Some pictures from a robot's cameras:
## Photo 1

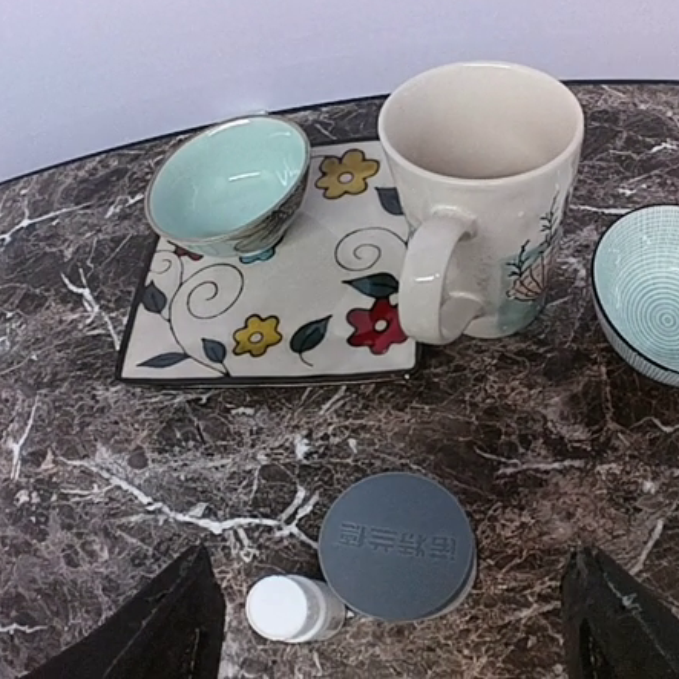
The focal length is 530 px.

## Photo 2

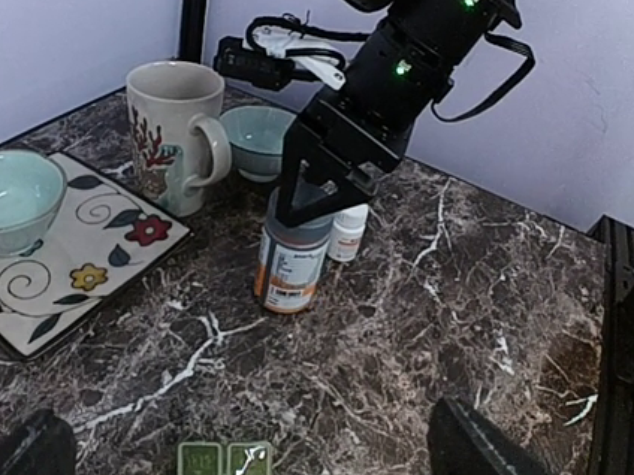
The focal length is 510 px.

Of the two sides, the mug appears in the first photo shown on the right.
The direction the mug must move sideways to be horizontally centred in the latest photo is right.
